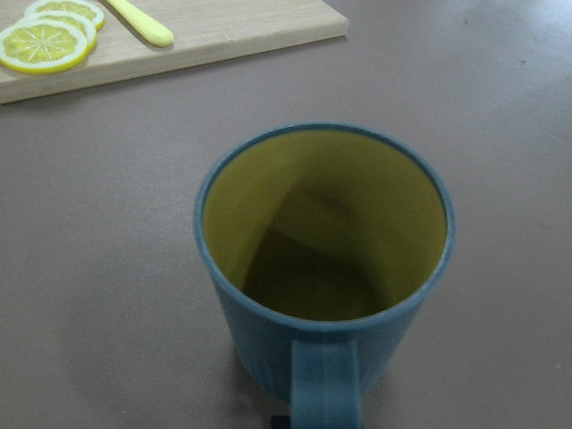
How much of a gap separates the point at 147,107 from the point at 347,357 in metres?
0.257

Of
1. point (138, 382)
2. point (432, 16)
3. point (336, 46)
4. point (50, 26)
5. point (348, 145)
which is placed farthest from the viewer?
point (432, 16)

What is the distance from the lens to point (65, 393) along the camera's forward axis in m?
0.174

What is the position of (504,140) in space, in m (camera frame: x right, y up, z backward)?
(0.192, 0.067, -0.367)

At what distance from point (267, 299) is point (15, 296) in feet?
0.394

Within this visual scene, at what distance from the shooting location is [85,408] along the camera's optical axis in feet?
0.565

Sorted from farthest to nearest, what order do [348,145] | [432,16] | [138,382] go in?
[432,16] > [138,382] > [348,145]

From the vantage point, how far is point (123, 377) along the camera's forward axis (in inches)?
7.20

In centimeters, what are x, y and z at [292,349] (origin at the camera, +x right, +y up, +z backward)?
(0.2, -3.6, -11.3)

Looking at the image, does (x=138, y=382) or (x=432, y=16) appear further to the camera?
(x=432, y=16)

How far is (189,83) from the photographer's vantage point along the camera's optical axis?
0.334 m

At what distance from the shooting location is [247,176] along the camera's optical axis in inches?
6.20

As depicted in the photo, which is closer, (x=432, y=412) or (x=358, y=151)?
(x=358, y=151)

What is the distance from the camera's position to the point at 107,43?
1.045ft

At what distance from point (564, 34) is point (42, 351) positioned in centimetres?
70.2

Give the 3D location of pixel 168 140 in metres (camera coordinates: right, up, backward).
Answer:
(-0.081, 0.053, -0.286)

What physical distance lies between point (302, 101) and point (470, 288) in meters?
0.196

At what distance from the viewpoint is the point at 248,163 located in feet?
0.505

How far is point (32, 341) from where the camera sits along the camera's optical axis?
185 millimetres

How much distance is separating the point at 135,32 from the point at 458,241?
0.295 m

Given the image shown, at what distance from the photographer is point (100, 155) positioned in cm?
26.5

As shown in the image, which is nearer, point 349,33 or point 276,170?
point 276,170
